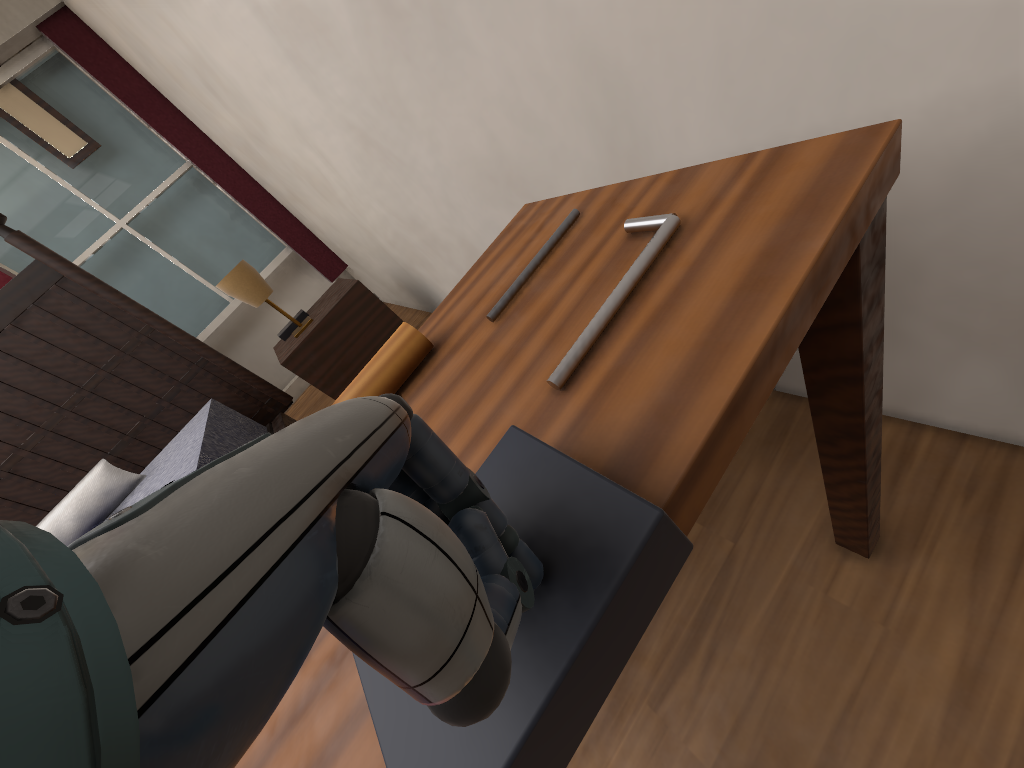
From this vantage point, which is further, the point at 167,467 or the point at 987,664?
the point at 167,467

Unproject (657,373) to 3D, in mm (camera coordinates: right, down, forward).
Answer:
(89, -6, 231)

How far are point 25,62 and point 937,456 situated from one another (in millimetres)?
4271

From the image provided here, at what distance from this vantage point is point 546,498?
17.3 centimetres

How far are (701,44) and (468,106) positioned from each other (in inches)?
20.02

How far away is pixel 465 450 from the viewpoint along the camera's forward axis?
0.295 metres

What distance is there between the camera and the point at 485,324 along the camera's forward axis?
0.400 meters

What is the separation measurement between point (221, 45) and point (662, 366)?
1.940 meters

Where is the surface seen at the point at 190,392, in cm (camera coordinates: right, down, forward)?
(-177.8, 4.7, 207.9)

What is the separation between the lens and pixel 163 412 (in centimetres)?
204.2

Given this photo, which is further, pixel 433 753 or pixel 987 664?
pixel 987 664

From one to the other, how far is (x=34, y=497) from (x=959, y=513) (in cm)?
335.4

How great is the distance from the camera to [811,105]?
1.514ft

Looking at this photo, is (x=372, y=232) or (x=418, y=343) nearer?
(x=418, y=343)

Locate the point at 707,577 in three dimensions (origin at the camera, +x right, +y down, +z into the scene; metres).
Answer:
(0.424, 0.420, 0.816)

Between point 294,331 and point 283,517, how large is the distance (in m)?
2.321

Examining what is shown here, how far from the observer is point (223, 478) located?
0.212 ft

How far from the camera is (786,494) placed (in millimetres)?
821

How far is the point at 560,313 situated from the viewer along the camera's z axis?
13.00 inches

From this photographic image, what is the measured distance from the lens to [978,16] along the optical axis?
339mm

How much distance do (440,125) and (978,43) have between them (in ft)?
2.963

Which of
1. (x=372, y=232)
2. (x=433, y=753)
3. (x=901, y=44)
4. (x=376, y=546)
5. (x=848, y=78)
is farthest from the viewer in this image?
(x=372, y=232)

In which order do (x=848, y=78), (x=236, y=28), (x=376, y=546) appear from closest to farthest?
(x=376, y=546), (x=848, y=78), (x=236, y=28)
